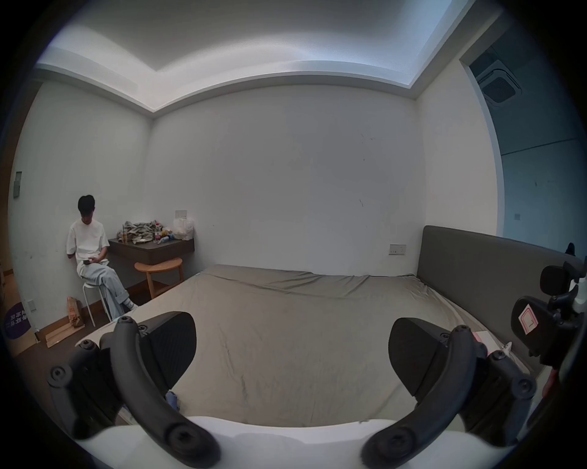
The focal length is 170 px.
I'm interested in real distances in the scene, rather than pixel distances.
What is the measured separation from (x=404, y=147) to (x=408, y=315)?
144.6cm

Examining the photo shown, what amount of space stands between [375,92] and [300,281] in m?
1.994

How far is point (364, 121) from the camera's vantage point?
1319 mm

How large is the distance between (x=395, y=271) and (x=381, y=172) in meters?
0.931

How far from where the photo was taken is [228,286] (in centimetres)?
115.3

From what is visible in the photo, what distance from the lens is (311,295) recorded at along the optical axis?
1103 mm

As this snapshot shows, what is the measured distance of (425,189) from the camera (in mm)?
1327

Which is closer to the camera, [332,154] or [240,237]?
[332,154]

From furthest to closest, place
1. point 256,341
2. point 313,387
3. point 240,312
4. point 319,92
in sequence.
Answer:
1. point 319,92
2. point 240,312
3. point 256,341
4. point 313,387

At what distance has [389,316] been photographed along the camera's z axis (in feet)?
2.689

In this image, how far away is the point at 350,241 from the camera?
1461 millimetres

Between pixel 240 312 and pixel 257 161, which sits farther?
pixel 257 161

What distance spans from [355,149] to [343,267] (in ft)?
3.484

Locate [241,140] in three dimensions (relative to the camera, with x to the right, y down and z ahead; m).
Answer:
(-0.499, -0.903, 1.461)

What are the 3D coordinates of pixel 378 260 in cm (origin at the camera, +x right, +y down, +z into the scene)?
(76.7, 23.5, 145.2)

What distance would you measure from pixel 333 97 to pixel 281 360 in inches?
79.25

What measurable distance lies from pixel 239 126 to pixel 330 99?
3.050 feet

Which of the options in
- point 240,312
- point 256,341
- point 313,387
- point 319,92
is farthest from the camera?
point 319,92

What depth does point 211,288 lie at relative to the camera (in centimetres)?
108.6

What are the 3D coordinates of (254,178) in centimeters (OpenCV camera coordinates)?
(-35.4, -50.8, 148.8)

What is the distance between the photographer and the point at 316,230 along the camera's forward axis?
1.480m

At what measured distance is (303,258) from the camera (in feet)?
4.994

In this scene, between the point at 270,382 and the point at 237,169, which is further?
the point at 237,169
